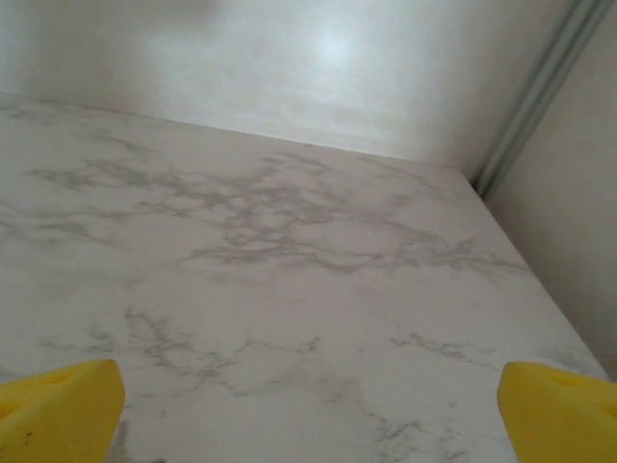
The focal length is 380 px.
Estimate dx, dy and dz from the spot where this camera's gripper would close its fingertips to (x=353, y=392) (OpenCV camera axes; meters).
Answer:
(0.032, 0.077, 0.180)

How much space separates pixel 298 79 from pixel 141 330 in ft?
1.240

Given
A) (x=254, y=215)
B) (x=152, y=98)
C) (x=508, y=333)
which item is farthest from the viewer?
(x=152, y=98)

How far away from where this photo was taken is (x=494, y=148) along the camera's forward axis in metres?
0.581

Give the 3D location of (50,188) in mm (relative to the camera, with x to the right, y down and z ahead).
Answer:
(-254, -45, 370)

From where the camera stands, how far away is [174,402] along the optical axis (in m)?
0.240

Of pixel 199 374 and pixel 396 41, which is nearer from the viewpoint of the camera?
pixel 199 374

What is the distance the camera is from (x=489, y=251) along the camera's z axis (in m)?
0.452

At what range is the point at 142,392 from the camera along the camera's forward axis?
0.792ft

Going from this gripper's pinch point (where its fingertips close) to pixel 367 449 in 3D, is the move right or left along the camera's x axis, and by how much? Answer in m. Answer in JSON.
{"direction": "right", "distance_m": 0.038}

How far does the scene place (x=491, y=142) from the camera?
1.916 feet

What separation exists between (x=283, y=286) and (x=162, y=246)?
116 mm

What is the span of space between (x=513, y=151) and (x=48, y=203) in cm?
59.5

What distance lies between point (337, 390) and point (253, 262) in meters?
0.138

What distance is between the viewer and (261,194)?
1.446 ft

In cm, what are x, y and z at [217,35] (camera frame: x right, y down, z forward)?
(-11.2, -24.6, 46.5)

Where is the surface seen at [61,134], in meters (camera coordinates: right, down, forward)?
(-0.293, -0.119, 0.446)

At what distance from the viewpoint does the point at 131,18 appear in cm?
44.7

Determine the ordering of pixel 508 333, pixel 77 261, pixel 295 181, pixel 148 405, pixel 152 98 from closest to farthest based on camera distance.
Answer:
pixel 148 405, pixel 77 261, pixel 508 333, pixel 295 181, pixel 152 98

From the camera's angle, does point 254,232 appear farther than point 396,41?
No

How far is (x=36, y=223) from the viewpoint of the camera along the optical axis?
33.2cm

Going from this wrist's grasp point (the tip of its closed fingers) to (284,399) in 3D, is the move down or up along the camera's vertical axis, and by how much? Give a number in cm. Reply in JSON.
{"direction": "down", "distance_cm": 7.6}

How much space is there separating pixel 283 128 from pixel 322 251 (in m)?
0.243

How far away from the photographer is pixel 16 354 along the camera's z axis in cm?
24.3

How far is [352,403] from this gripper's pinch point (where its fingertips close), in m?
0.194
